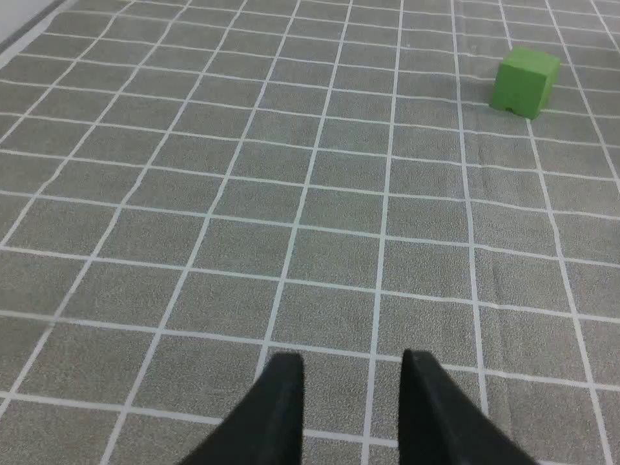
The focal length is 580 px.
The camera sees the spot at pixel x=221, y=268 at a depth of 29.7 cm.
Between the spot at pixel x=391, y=377 and the spot at pixel x=69, y=64, the one closer to the camera is the spot at pixel x=391, y=377.
The z-distance from the camera to the spot at pixel x=334, y=141 is 38.6 cm.
The camera is separated from the spot at pixel x=174, y=78 by 43.8 cm.
Checking the spot at pixel x=0, y=62 against the spot at pixel x=496, y=178, the farther from the camera turns out to be the spot at pixel x=0, y=62.
From the spot at pixel x=221, y=268 to the spot at pixel x=496, y=178 it is 18.2 cm.
